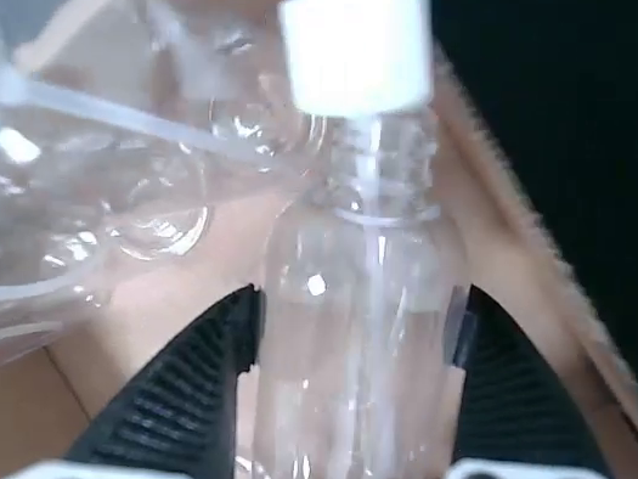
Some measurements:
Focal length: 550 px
> In terms of distance from the camera, does the spot at (101, 373) exceed the spot at (495, 384)?
Yes
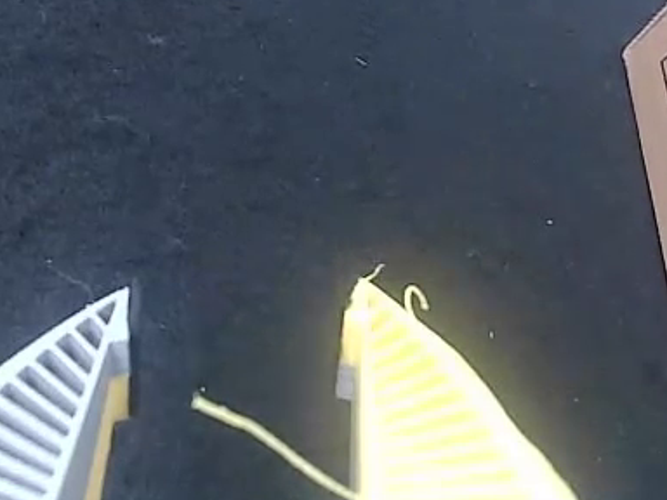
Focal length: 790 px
> In terms of distance from the camera, does the spot at (202, 243) exceed the spot at (370, 73)?
No
